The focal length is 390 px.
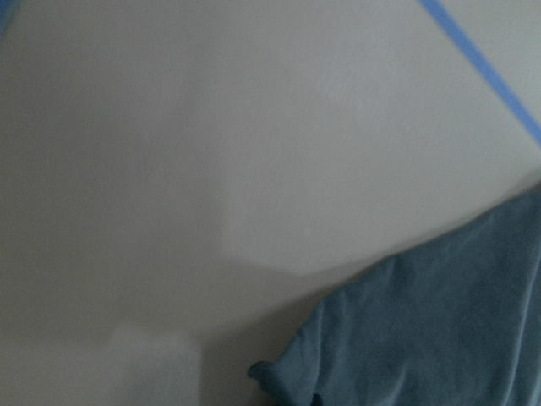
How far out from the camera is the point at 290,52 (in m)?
0.178

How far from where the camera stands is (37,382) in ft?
0.474

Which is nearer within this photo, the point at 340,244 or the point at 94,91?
the point at 94,91

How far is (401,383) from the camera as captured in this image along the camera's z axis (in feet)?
0.728

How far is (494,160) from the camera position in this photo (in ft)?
0.810

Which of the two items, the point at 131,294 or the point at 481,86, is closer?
the point at 131,294

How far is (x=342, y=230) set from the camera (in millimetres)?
200

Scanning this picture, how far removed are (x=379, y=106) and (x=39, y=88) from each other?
0.500 ft

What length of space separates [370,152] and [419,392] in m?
0.144

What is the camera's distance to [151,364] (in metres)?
0.163

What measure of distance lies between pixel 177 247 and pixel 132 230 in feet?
0.064

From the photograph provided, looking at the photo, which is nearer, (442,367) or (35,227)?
(35,227)

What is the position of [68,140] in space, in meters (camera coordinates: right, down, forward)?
(-0.073, -0.023, 0.142)

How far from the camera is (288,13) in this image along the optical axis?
0.578ft

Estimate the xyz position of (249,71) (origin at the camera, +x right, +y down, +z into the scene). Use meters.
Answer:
(-0.009, -0.058, 0.171)

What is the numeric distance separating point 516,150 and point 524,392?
173 mm

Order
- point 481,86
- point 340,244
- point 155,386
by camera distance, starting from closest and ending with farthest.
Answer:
point 155,386 < point 340,244 < point 481,86

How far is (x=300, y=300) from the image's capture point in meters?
0.192

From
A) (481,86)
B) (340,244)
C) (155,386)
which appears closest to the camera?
(155,386)

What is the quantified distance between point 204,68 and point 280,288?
104 millimetres

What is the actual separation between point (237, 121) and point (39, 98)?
0.243 feet

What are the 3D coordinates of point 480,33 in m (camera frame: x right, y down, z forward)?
(0.124, -0.102, 0.231)

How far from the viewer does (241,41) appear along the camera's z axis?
0.550 feet
